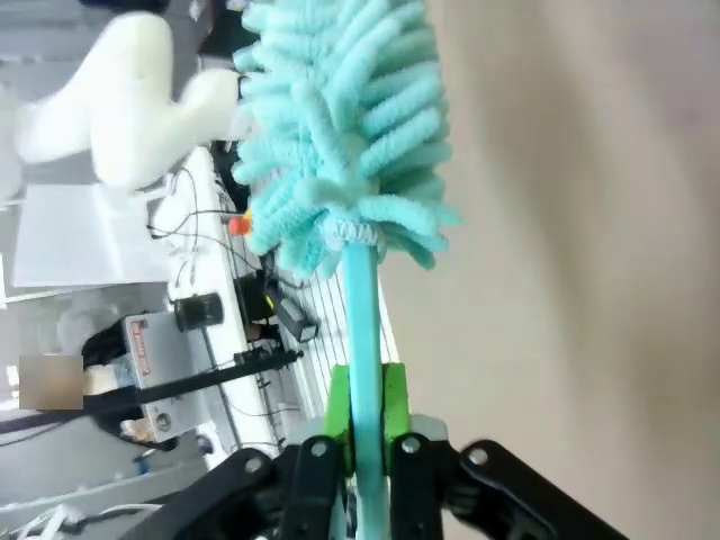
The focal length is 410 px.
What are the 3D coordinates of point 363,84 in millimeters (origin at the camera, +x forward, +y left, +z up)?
(109, -1, 56)

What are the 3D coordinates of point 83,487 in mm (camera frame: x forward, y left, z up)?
(1556, 1428, -1079)

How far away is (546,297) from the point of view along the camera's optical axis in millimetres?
307

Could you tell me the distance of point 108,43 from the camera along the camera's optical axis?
0.413m

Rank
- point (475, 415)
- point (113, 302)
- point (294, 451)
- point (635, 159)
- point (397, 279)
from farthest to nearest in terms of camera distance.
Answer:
point (113, 302)
point (397, 279)
point (475, 415)
point (635, 159)
point (294, 451)

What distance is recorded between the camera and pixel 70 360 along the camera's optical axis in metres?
1.377

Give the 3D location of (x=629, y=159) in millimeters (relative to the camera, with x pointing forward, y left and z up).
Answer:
(238, -192, 85)

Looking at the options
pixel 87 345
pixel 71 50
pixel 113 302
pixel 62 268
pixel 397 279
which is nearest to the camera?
pixel 397 279

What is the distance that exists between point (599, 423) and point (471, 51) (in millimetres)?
339

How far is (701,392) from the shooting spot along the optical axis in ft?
0.692

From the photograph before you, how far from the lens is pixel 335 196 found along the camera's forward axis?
0.111 metres

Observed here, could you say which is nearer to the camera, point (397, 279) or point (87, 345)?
point (397, 279)

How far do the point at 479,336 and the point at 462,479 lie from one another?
285 mm

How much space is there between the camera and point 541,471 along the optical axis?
12.63 inches

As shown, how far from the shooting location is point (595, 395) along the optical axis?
0.918ft

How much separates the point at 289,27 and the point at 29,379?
171.4 cm

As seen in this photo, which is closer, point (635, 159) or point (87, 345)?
point (635, 159)

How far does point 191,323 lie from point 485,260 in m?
0.725

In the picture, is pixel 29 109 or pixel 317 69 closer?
pixel 317 69

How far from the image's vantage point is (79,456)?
157.7 centimetres

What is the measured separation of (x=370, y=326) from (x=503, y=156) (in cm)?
26.0

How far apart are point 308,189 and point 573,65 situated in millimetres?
269

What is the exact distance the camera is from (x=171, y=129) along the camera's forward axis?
0.479m
